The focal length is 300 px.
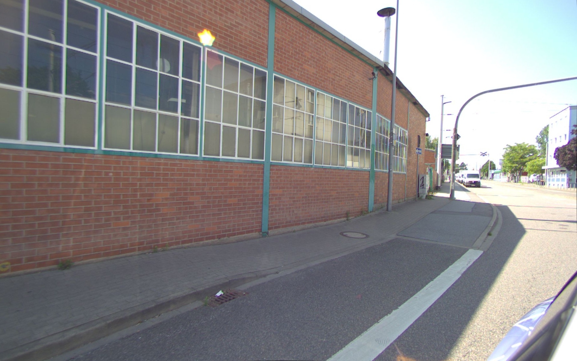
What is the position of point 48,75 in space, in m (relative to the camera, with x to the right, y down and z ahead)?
(-3.37, -1.39, 4.25)

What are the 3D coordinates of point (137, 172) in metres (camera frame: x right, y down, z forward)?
(-2.32, -0.06, 4.72)

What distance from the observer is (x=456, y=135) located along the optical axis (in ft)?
59.8

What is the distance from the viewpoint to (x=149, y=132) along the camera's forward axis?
5.28m

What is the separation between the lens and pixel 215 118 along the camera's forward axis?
6.08 meters

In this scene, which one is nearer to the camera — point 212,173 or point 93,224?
point 93,224

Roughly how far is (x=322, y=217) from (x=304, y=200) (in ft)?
3.15

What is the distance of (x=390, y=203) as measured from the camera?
10.9 metres

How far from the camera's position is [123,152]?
4523mm

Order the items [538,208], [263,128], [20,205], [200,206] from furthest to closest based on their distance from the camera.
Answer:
[538,208] > [263,128] > [200,206] > [20,205]

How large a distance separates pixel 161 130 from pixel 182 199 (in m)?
1.28

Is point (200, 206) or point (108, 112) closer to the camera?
point (108, 112)

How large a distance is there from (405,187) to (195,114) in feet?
38.2

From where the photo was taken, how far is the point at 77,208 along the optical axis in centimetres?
415

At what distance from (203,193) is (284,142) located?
2.70 metres

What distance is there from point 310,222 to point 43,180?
5.73m

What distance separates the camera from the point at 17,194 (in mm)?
3673

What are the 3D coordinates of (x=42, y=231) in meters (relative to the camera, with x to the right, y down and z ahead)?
(-3.14, 0.68, 3.87)

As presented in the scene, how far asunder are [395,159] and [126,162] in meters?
11.0

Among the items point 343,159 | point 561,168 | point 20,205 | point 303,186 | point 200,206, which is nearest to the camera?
point 20,205

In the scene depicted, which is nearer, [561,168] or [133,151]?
[133,151]

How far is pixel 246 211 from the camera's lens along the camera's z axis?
6376 mm

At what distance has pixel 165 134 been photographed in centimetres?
548
